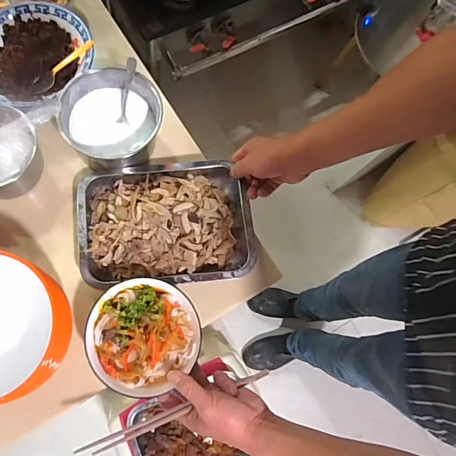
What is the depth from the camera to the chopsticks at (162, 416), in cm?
48.1
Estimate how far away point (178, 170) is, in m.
0.559
